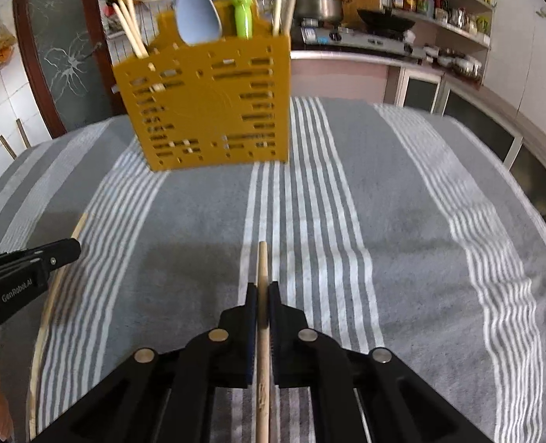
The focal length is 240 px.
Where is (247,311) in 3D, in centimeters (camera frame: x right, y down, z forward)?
(-1.0, 3.6, 9.1)

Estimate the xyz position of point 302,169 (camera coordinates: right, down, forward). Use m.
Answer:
(0.029, -0.051, 0.228)

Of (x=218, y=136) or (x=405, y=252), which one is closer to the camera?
(x=405, y=252)

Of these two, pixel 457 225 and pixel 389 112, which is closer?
pixel 457 225

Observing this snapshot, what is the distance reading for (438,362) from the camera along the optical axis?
0.10m

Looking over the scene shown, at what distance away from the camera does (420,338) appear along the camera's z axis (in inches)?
4.63

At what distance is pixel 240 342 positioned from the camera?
0.07 meters

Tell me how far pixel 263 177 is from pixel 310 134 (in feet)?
0.31

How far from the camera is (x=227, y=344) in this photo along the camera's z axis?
7.1 centimetres

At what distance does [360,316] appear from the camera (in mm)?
133

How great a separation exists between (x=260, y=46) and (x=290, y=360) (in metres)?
0.20

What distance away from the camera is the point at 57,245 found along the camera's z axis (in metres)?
0.12

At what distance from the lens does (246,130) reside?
212 millimetres

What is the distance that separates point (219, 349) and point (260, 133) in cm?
19.3

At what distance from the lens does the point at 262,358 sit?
99 millimetres

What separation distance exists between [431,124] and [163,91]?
1.245 ft

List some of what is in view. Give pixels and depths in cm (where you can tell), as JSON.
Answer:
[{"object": "yellow slotted utensil holder", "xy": [210, 103], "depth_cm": 18.6}, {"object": "pale blue spoon", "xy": [198, 15]}, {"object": "green-handled utensil", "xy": [243, 19]}]

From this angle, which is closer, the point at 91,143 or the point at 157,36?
the point at 157,36
